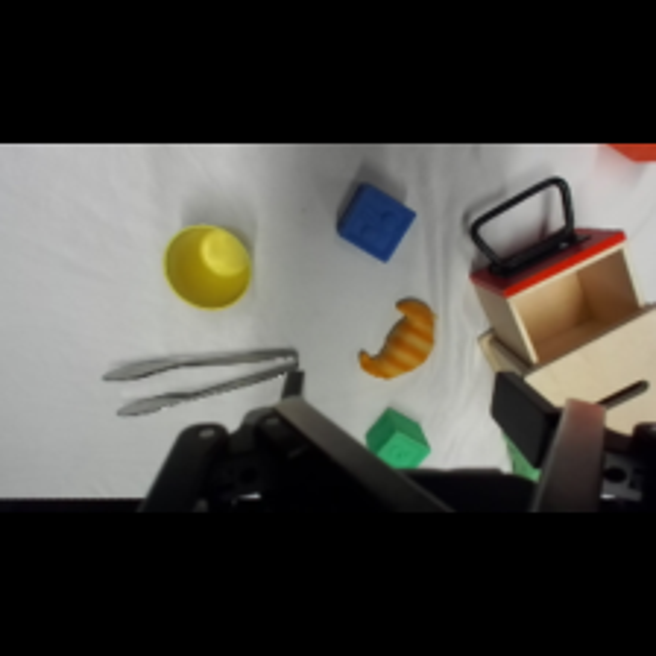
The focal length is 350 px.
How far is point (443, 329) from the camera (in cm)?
45.2
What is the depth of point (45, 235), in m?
0.389
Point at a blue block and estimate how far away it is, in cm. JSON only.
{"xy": [373, 221], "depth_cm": 35.1}
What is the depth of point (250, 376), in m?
0.464
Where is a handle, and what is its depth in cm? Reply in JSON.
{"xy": [566, 235], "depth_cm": 36.8}
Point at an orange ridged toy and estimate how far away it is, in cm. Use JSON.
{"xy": [411, 344], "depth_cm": 42.9}
